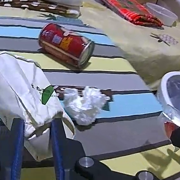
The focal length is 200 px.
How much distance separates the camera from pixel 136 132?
25.4cm

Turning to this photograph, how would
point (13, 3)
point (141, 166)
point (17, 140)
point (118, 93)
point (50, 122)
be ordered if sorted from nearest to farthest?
1. point (17, 140)
2. point (50, 122)
3. point (141, 166)
4. point (118, 93)
5. point (13, 3)

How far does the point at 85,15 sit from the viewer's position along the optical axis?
2.576 ft

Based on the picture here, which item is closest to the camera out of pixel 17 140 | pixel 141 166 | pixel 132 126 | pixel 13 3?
pixel 17 140

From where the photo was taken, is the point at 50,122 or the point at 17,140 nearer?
the point at 17,140

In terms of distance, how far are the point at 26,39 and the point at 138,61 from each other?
0.463 meters

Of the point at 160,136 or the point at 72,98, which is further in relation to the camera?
the point at 160,136

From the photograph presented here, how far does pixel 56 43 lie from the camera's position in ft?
0.996

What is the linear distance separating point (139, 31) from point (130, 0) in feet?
1.369

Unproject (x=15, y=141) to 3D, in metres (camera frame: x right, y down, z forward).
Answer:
(-0.036, 0.026, 0.091)

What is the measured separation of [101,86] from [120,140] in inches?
3.88

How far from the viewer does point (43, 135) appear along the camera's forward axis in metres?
0.125

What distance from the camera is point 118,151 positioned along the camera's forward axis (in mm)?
221

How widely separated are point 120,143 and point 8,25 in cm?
31.9

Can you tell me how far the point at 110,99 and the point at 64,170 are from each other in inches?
7.58

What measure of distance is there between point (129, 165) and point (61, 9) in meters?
0.657

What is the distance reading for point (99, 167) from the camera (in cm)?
8.0

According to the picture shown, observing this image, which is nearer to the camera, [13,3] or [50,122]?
[50,122]

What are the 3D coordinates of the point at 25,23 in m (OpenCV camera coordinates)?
(-0.140, -0.149, 0.401)

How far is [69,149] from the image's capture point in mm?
92

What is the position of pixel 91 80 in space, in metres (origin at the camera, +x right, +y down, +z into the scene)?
(0.003, -0.014, 0.309)

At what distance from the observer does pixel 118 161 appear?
210 millimetres

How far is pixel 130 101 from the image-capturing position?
0.986 feet
